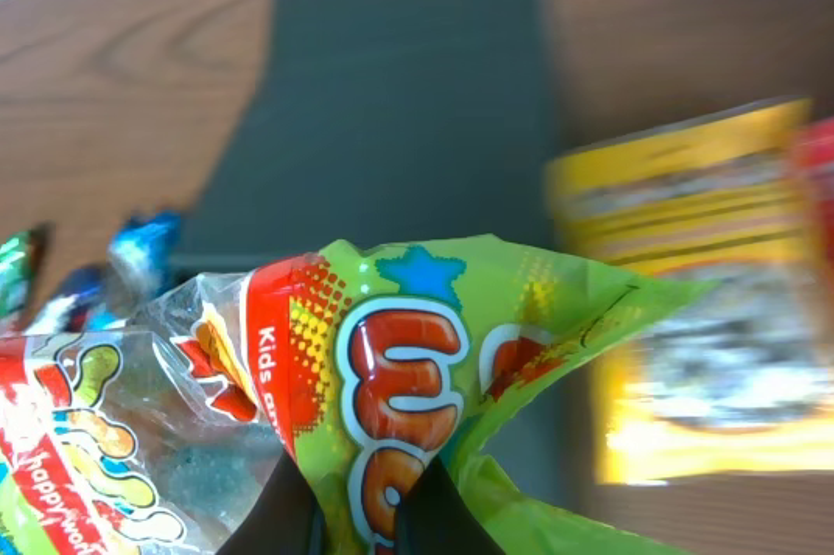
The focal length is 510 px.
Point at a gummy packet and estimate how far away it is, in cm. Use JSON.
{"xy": [722, 392], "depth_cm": 22.4}
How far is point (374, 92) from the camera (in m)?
0.321
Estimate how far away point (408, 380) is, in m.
0.074
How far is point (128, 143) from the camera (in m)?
0.413
